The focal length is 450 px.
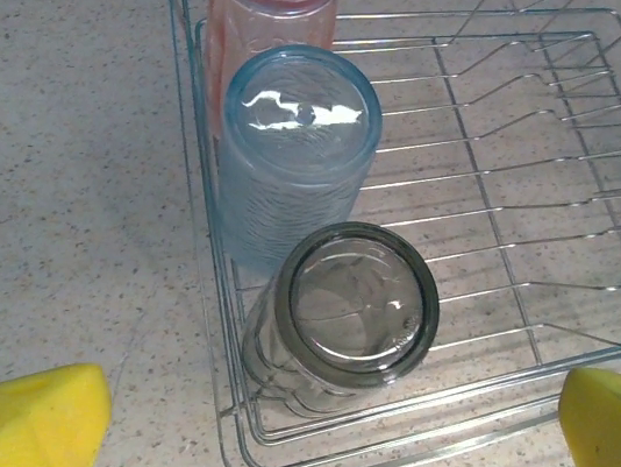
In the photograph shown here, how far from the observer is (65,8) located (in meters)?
0.370

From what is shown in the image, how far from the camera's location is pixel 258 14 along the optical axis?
8.09 inches

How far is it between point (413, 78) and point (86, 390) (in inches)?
14.81

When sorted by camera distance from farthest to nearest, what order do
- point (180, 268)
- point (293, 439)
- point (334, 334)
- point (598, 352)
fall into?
point (598, 352)
point (180, 268)
point (293, 439)
point (334, 334)

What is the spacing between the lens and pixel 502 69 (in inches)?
16.50

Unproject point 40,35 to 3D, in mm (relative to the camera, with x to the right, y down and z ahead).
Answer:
(-214, -156, 359)

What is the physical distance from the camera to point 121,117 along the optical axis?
34.8 centimetres

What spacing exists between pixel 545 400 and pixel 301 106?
0.281 m

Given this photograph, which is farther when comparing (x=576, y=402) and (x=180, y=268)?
(x=180, y=268)

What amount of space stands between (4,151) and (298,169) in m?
0.263

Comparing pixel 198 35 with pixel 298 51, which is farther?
pixel 198 35

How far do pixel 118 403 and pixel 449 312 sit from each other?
235mm

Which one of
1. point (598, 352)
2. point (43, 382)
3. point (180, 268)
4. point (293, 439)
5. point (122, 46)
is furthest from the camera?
point (122, 46)

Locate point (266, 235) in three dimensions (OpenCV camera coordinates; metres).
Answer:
(-0.022, 0.001, 0.230)

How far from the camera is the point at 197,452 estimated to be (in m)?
0.285

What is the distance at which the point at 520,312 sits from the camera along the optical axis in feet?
1.132

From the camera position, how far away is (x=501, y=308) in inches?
13.55

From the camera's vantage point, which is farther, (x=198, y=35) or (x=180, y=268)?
(x=198, y=35)

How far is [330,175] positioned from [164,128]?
217 mm

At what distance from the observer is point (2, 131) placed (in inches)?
13.02

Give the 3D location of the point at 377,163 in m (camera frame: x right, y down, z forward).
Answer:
(0.055, -0.057, 0.367)

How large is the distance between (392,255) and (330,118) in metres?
0.061

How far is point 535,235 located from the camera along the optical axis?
1.209 ft
